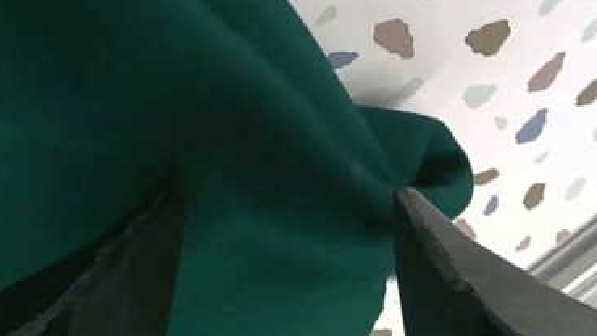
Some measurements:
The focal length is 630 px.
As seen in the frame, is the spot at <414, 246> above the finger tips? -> No
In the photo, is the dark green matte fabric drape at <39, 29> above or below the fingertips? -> Above
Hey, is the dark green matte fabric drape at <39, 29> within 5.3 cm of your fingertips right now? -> No
